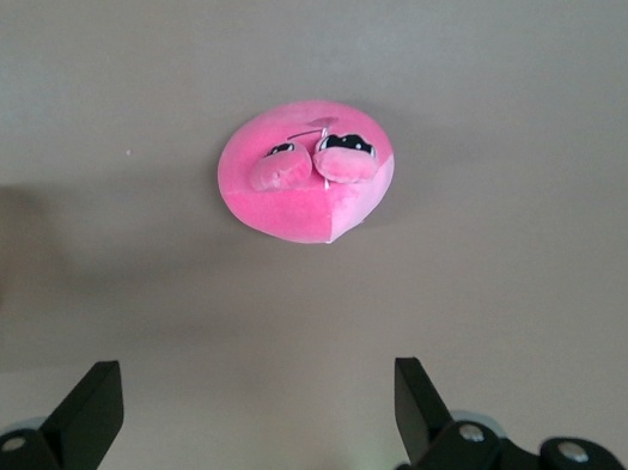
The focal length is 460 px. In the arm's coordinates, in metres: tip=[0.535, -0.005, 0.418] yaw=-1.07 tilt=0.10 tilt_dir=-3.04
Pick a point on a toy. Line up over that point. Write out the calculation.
Toy: at (306, 168)
Spot straight below the gripper: (286, 202)
Gap right in the picture ≈ 0.018 m
Gap up in the picture ≈ 0.038 m
Picture right, in the arm's axes = (cos(yaw), sin(yaw)) = (cos(-1.07), sin(-1.07)) = (0.480, -0.877)
Picture up, in the arm's axes = (-sin(yaw), cos(yaw)) = (0.877, 0.480)
Move = gap right * picture right + gap up * picture up = 0.018 * (0.480, -0.877) + 0.038 * (0.877, 0.480) = (0.042, 0.002) m
Target = tip + move = (0.535, -0.005) + (0.042, 0.002) = (0.577, -0.003) m
Distance to move = sqrt(0.042^2 + 0.002^2) = 0.042 m
Lined up before the move (within 0.02 m)? 0.042 >= 0.02, so no
